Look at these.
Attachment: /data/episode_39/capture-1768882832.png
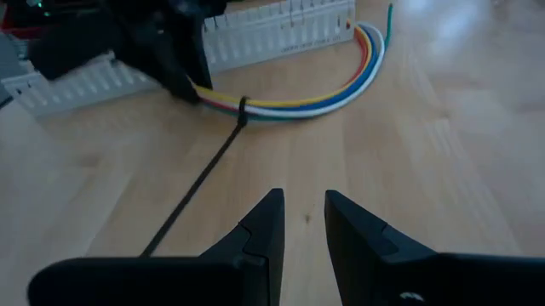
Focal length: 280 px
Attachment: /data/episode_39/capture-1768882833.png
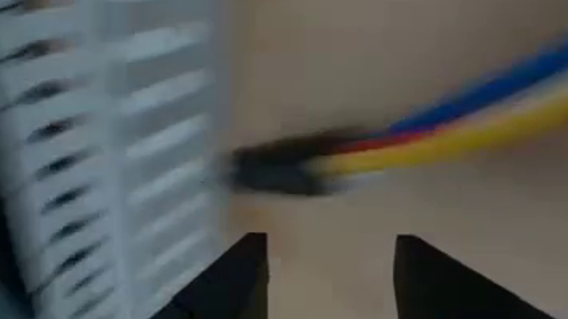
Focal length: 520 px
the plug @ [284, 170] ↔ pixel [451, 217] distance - 1.6 in
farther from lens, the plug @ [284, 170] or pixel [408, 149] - the plug @ [284, 170]
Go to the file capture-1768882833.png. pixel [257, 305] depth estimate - 3.2 in
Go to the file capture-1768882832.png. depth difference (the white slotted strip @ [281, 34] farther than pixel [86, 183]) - 3.7 in
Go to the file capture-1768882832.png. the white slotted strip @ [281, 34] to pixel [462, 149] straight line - 8.9 in
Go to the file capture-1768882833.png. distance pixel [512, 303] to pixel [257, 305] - 1.4 in
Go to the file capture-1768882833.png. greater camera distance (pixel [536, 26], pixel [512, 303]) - pixel [536, 26]
